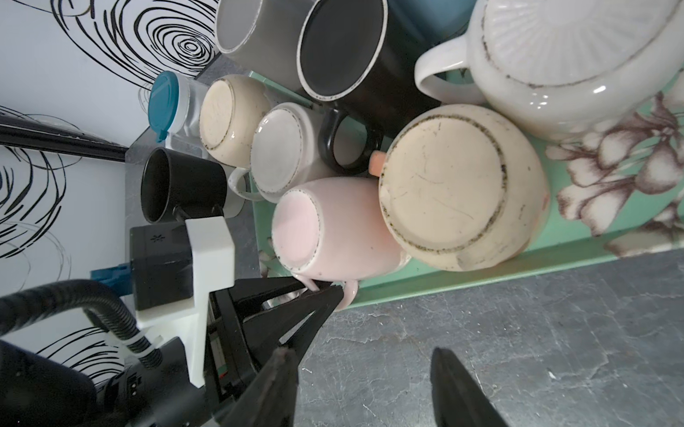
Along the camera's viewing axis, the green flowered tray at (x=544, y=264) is 18cm out.
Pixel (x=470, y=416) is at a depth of 7cm.
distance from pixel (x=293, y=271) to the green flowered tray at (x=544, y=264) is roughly 16cm
